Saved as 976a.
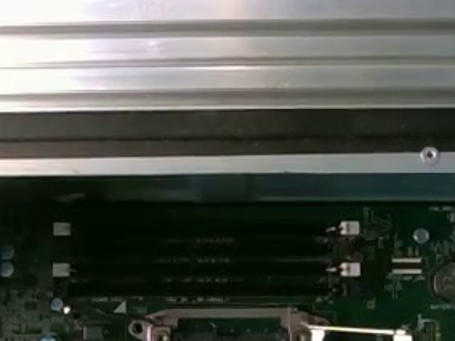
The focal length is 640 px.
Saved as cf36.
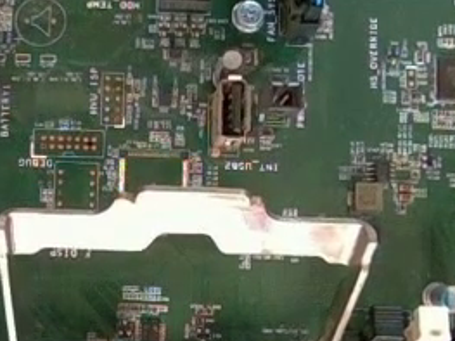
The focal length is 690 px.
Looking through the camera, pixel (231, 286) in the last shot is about 16.2 cm away.
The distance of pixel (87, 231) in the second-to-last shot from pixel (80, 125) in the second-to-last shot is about 15.2 cm.
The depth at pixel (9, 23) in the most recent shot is 16.6 cm.
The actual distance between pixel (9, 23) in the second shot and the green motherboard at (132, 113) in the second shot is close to 3.7 cm.
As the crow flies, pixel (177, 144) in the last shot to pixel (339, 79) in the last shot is 4.3 cm.
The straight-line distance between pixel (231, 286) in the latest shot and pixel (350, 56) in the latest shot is 6.3 cm.
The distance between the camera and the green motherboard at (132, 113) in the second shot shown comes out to 16.6 cm.
